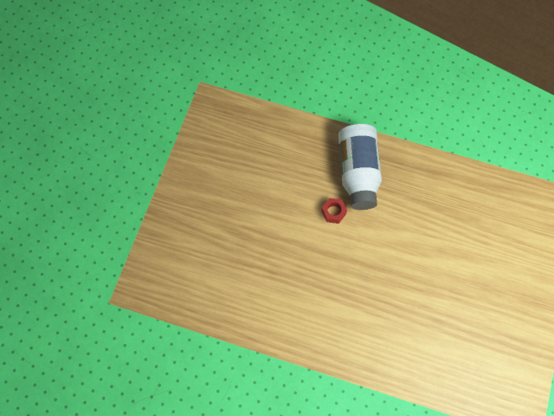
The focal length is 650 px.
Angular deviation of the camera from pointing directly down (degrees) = 20
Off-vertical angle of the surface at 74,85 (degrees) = 90
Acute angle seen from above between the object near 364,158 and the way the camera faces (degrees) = 2
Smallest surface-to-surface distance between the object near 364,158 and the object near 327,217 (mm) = 6
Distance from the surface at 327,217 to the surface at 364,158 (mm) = 80
